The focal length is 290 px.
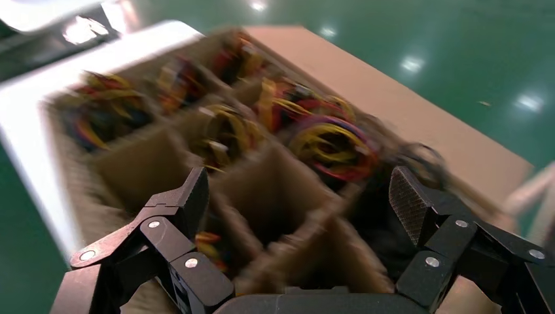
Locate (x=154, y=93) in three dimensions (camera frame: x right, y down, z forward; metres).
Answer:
(-0.157, -0.083, 0.355)

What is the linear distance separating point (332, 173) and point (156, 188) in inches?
8.06

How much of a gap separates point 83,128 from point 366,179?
282mm

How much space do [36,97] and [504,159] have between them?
34.83 inches

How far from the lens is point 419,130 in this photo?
0.987ft

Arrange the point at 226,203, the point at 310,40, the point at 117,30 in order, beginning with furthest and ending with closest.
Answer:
the point at 117,30 > the point at 310,40 > the point at 226,203

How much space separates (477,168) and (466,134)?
0.181ft

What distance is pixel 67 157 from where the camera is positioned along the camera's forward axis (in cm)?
25.7

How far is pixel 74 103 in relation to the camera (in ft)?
0.996

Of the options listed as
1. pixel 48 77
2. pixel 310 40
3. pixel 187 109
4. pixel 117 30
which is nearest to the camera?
pixel 187 109

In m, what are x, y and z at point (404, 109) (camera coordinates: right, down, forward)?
(0.142, -0.058, 0.325)

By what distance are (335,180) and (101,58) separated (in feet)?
2.619

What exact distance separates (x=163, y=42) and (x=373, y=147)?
78.8 centimetres

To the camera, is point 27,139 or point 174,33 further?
point 174,33

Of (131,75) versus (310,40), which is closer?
(131,75)

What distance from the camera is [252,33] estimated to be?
1.286 ft

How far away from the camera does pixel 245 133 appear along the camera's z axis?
11.48 inches

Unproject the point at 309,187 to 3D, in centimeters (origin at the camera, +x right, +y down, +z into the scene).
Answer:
(2.8, 2.6, 26.9)

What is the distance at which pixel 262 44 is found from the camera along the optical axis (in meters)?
0.374

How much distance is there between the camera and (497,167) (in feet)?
0.931

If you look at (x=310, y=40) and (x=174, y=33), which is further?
(x=174, y=33)

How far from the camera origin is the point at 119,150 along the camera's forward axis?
0.925 feet

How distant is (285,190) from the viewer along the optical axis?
30.9 centimetres
